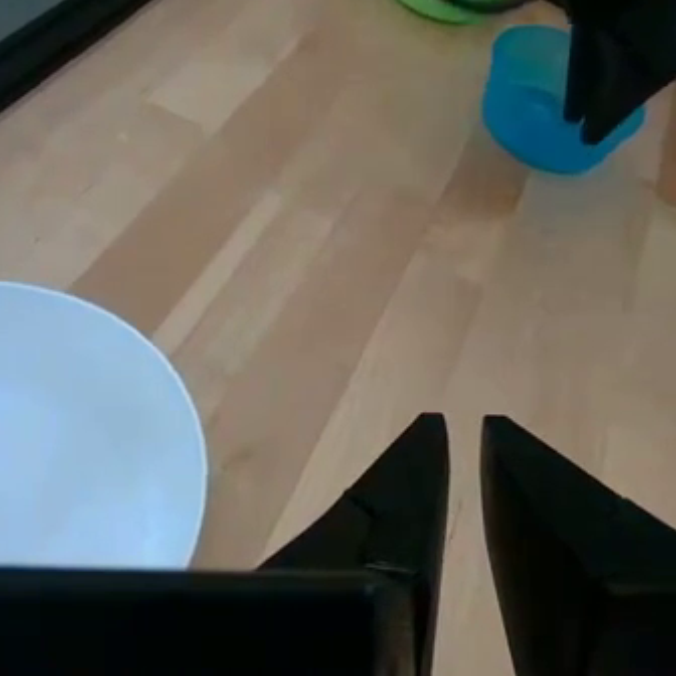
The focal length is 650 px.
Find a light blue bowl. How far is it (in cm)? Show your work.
Position in the image: (530, 129)
Edge pixels: (493, 50), (604, 158)
Size in pixels = √((604 - 493)² + (158 - 50)²) = 155 px
Physical size ≈ 11.0 cm
Depth = focal length · physical size / size in pixels = 650 · 11.0 / 155 = 46.1 cm
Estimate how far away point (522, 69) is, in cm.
47.6
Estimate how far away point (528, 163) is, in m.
0.47
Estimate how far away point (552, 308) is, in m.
0.40
